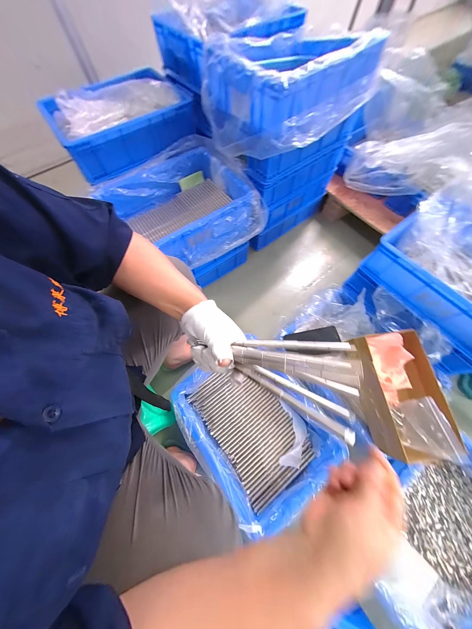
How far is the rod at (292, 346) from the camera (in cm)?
26.8
